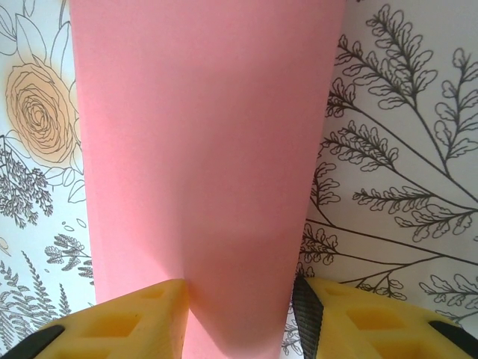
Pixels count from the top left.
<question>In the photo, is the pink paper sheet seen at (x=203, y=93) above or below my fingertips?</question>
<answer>The pink paper sheet seen at (x=203, y=93) appears above the fingertips in the photo.</answer>
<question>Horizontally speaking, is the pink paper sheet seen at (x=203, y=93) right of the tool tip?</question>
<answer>No</answer>
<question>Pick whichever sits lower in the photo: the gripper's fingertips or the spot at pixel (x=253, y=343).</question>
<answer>In the photo, the spot at pixel (x=253, y=343) appears lower than the gripper's fingertips.</answer>
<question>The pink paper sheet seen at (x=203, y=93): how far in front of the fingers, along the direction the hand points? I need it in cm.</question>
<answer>1.4 cm along the approach axis.</answer>
